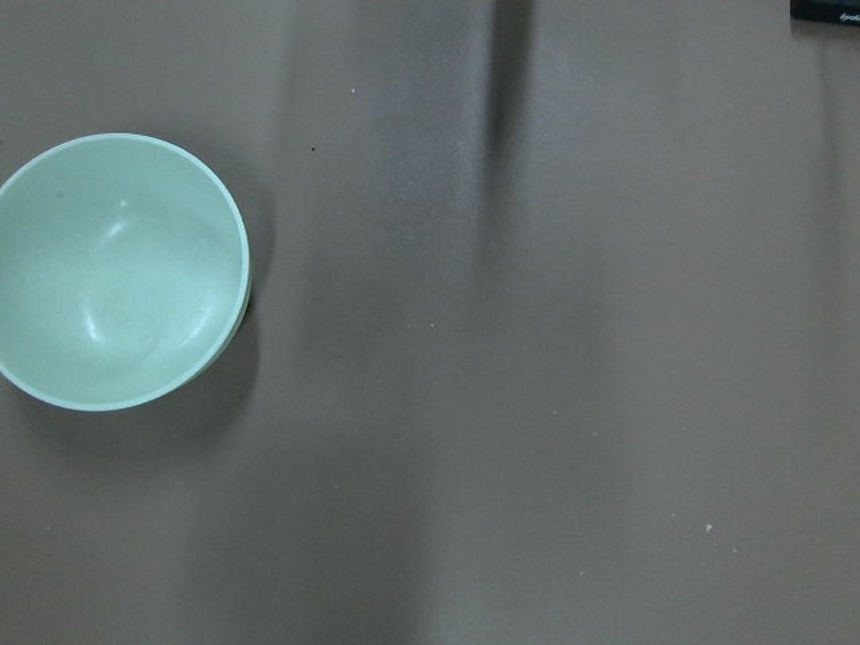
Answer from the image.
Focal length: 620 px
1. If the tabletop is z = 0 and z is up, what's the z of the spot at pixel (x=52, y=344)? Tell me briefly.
The spot at pixel (x=52, y=344) is 2.1cm above the tabletop.
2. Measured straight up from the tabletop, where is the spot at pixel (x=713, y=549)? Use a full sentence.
Measured up from the tabletop, the spot at pixel (x=713, y=549) is at 0.0cm.
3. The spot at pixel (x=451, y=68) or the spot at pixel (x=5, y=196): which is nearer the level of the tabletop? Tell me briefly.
The one that's lower is the spot at pixel (x=451, y=68).
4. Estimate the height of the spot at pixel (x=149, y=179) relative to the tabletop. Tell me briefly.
The spot at pixel (x=149, y=179) is 3.1cm above the tabletop.
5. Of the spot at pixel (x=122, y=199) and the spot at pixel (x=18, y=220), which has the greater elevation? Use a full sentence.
Of the spot at pixel (x=122, y=199) and the spot at pixel (x=18, y=220), the spot at pixel (x=18, y=220) is higher.
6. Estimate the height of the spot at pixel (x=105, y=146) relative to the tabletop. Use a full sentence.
Measured up from the tabletop, the spot at pixel (x=105, y=146) is at 5.1cm.
